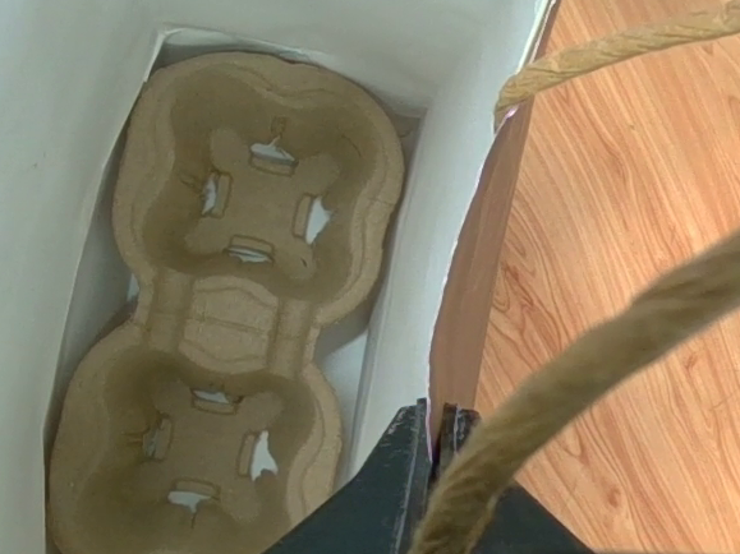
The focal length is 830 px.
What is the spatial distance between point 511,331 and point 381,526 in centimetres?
32.6

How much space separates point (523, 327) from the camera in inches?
16.10

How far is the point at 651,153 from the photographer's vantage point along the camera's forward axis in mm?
429

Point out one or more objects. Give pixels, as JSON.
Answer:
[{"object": "rope handle", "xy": [472, 476]}, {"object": "pulp carrier", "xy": [221, 313]}]

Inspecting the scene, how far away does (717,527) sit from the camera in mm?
429

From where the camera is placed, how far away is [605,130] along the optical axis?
42.4cm

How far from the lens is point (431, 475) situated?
0.356 feet

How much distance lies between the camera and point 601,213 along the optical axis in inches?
16.59

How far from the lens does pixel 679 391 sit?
42.7 cm

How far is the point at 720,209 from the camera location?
437 millimetres

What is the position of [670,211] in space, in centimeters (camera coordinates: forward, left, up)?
(43.0, -16.0, 3.5)

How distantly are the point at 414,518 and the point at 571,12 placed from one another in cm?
38.1

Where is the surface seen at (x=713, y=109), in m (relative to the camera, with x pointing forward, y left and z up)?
(0.439, -0.187, 0.091)
